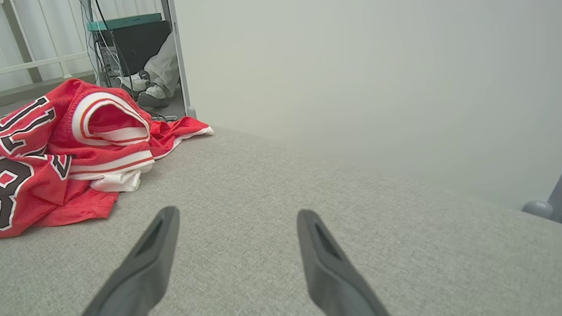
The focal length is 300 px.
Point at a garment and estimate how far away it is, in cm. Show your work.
Position in the image: (64, 153)
Edge pixels: (38, 98), (104, 217)
Span in pixels = √((104 − 38)² + (217 − 98)²) = 136 px
Actual span ≈ 13.4 cm
Distance = focal length × actual span / span in pixels = 300 × 13.4 / 136 = 29.6 cm
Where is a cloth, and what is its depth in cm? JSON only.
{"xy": [162, 69], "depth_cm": 165.8}
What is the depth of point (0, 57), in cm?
208.1
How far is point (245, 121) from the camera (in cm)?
90.7
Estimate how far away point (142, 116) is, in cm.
37.8
